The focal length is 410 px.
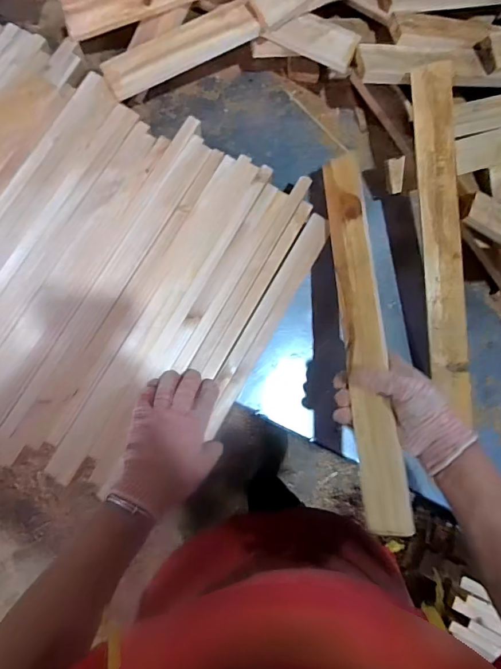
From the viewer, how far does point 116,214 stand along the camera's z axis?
576mm

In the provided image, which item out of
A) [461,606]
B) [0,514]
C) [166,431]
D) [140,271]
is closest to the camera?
[166,431]

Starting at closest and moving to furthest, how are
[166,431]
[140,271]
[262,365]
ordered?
1. [166,431]
2. [140,271]
3. [262,365]

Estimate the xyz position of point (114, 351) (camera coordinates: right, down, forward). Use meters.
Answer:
(-0.185, 0.023, 0.555)

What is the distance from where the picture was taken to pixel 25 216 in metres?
0.56

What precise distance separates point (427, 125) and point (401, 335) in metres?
0.31

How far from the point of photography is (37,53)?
0.60m

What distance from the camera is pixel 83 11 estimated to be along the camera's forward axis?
1.911 ft

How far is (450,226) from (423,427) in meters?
0.30

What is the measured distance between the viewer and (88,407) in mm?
540

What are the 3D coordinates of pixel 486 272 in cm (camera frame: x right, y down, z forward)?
(39.1, -10.3, 67.3)

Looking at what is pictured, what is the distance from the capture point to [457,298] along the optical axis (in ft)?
1.95

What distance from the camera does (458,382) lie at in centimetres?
59.0

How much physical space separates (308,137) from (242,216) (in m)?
0.21

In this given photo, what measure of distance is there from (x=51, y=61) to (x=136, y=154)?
187mm

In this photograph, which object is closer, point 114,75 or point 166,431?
point 166,431

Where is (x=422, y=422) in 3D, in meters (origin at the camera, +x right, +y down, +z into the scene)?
(0.193, 0.098, 0.456)

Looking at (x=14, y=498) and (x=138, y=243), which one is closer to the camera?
(x=138, y=243)

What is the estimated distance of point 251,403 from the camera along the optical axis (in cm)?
61.5

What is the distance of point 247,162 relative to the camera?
61.0 centimetres

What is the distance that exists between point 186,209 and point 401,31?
406 mm

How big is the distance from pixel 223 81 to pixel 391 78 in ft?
0.88

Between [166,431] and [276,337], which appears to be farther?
[276,337]
